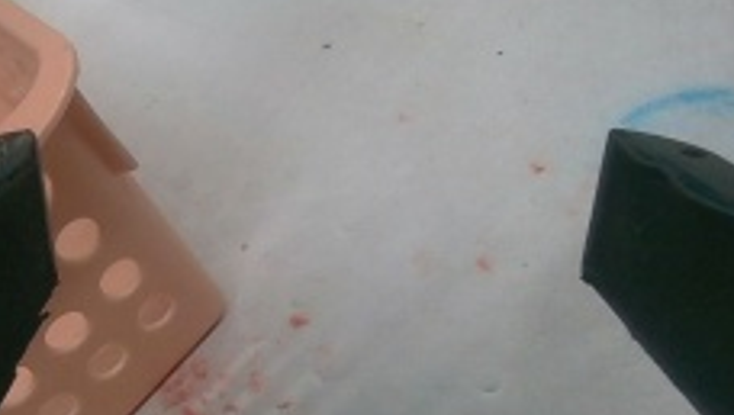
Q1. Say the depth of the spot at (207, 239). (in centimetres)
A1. approx. 18.8 cm

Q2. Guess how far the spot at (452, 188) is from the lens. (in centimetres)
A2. approx. 17.7 cm

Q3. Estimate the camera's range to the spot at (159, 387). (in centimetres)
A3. approx. 16.4 cm

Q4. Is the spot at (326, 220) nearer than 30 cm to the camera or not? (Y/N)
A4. Y

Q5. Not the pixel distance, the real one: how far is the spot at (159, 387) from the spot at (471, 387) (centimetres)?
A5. approx. 7.4 cm

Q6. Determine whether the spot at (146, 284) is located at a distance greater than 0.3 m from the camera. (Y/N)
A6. N

